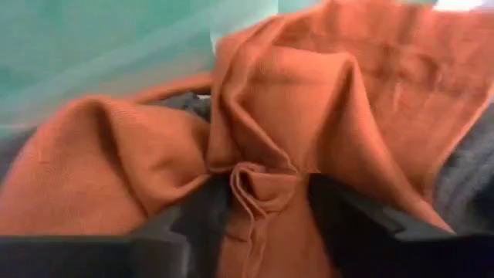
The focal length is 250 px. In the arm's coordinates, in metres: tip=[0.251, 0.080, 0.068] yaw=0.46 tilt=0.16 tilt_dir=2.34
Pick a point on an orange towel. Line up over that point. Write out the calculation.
Orange towel: at (285, 124)
Spot straight below the gripper: (274, 182)
Error right in the image ≈ 0.003 m
Error up in the image ≈ 0.026 m
Image right, in the arm's axes = (cos(yaw), sin(yaw)) = (cos(0.46), sin(0.46)) = (0.896, 0.444)
Image up, in the arm's axes = (-sin(yaw), cos(yaw)) = (-0.444, 0.896)
Move = error right * image right + error up * image up = 0.003 * (0.896, 0.444) + 0.026 * (-0.444, 0.896) = (-0.009, 0.025) m
New position = tip + move = (0.251, 0.080) + (-0.009, 0.025) = (0.242, 0.105) m
Length of the move = sqrt((-0.009)^2 + 0.025^2) = 0.027 m
Already lined up (within 0.02 m)? 0.027 >= 0.02, so no
